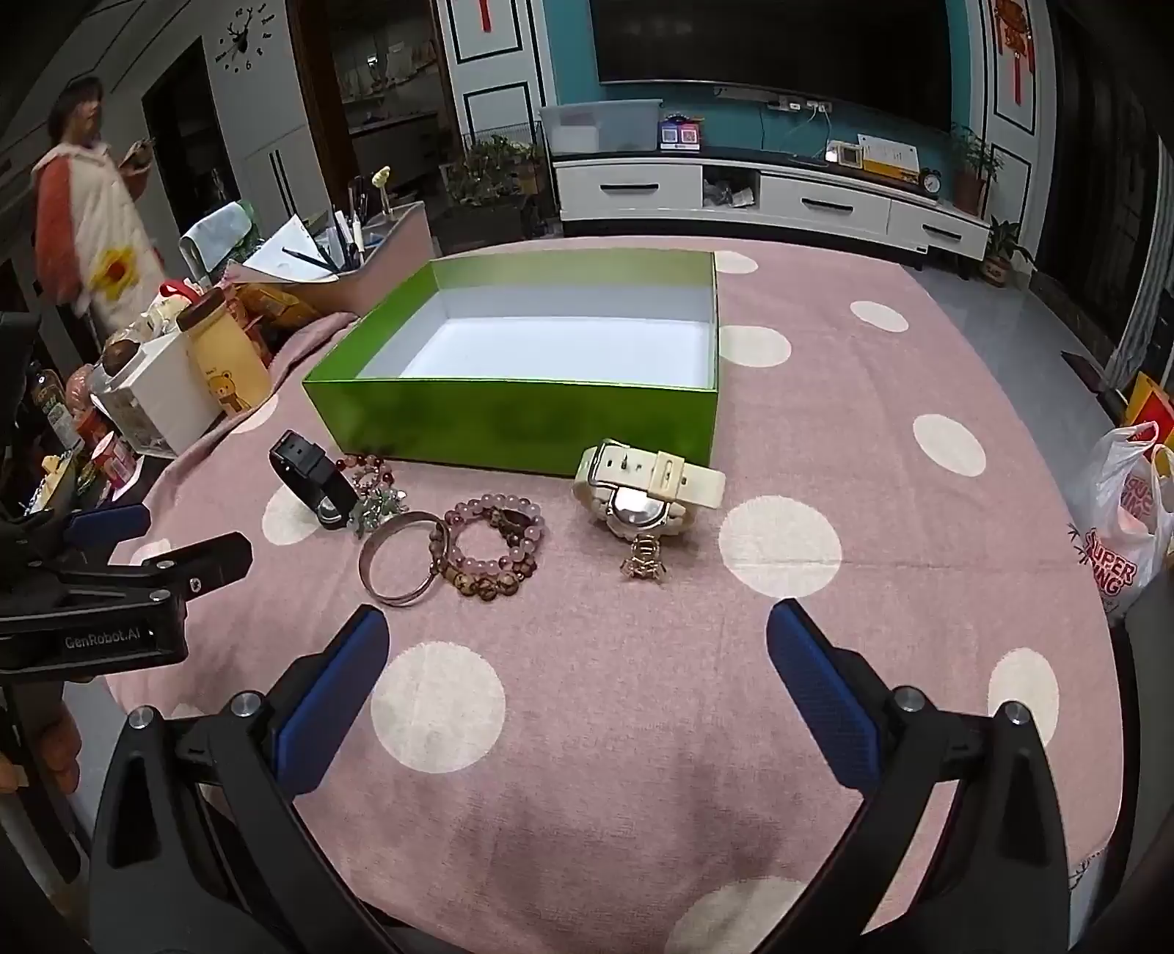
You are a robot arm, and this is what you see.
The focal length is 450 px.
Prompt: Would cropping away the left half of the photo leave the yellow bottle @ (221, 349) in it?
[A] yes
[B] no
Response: [B] no

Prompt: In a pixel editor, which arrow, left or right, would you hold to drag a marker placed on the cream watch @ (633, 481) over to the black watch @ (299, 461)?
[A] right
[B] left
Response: [B] left

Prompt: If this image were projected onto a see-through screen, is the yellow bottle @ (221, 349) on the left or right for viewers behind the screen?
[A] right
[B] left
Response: [A] right

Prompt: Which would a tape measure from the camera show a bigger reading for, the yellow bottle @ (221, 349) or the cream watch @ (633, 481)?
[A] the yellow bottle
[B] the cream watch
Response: [A] the yellow bottle

